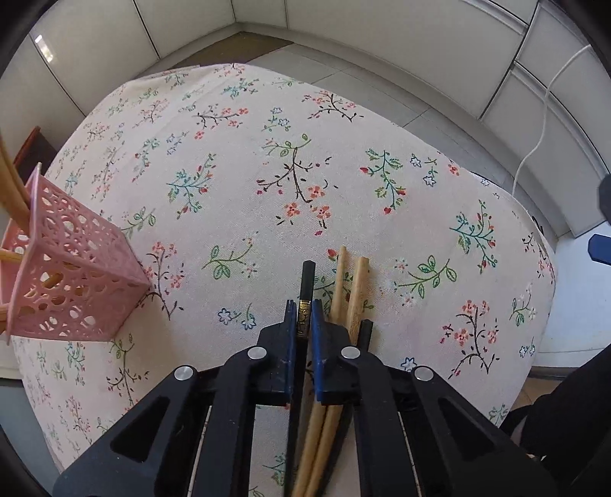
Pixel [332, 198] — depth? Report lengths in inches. Along the camera's viewing axis, pixel [332, 198] is 6.0 inches out.
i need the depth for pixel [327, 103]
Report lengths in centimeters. Seen from the camera, pixel [327, 103] lies at a depth of 18.2 centimeters.
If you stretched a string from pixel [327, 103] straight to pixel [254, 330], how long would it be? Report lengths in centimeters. A straight line from pixel [327, 103] to pixel [254, 330] would be 19.2 centimeters long.
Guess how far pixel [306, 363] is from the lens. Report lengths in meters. Measured from the camera, pixel [306, 363] is 0.119 meters away.
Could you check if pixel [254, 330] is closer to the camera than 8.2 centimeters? No.
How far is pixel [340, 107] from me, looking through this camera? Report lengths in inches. The camera sees pixel [340, 107] at a depth of 7.1 inches.
